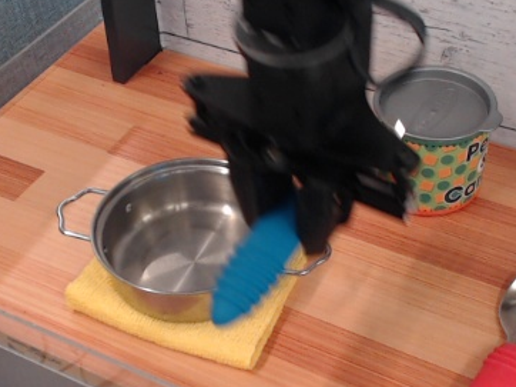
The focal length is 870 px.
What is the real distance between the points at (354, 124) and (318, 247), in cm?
5.8
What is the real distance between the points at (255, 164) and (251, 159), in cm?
0.3
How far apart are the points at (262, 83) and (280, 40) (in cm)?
2.3
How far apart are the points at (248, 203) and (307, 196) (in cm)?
3.6
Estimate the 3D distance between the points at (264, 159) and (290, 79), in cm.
5.5
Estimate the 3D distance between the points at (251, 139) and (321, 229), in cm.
4.6
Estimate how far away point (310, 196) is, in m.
0.34
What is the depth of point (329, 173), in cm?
33.3
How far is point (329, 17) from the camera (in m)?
0.29
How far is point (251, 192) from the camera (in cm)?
35.7
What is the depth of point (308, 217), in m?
0.35
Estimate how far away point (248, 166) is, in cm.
34.5
